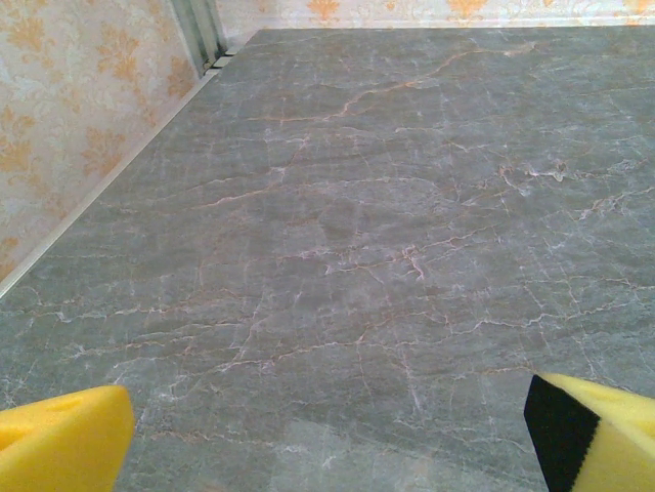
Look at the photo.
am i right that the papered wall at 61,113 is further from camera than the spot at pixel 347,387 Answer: yes
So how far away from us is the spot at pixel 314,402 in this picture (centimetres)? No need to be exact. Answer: approx. 17 centimetres
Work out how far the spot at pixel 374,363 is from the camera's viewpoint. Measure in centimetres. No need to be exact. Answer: approx. 18 centimetres
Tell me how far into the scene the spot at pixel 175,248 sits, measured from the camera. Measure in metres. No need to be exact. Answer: approx. 0.24 metres
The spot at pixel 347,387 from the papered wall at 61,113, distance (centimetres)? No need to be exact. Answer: approx. 33 centimetres
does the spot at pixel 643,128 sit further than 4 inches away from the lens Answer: yes
